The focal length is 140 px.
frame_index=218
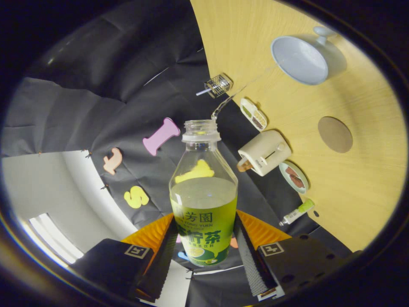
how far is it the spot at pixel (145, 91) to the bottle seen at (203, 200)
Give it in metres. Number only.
1.059

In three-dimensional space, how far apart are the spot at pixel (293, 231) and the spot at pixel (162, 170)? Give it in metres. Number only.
1.092

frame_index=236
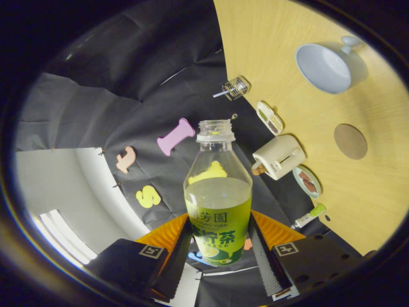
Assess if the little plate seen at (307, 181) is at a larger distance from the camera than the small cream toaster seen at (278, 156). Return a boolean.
true

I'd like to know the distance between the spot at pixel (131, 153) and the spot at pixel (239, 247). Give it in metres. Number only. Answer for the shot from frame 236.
1.128

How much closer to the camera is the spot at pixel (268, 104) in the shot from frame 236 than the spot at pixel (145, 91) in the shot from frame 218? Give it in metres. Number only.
0.304

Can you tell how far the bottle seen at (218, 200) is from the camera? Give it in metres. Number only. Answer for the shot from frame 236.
0.090

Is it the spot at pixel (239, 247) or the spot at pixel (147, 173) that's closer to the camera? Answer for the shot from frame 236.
spot at pixel (239, 247)

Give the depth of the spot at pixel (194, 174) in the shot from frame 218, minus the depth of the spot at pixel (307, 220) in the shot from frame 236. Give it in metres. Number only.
-0.461

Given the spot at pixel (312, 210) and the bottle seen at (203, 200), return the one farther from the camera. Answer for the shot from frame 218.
spot at pixel (312, 210)

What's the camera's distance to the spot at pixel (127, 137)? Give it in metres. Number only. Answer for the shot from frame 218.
0.941

